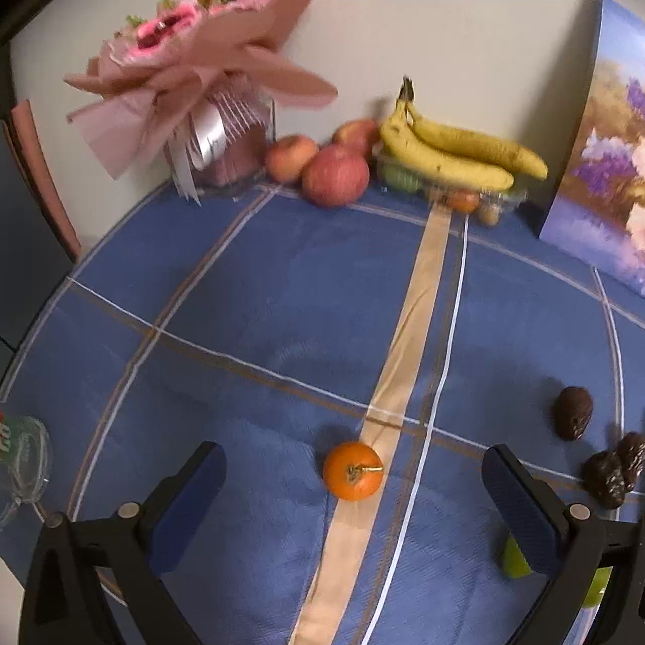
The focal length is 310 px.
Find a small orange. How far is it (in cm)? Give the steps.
Location: (353, 466)
Opposite edges: (323, 471), (383, 471)
Apparent span = 383 - 323 = 60 px
Real span ~ 3.4 cm
Depth = focal length * real span / apparent span = 310 * 3.4 / 60 = 17.6 cm
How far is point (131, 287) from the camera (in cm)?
25.6
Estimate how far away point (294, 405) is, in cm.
20.8
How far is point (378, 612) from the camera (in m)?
0.14
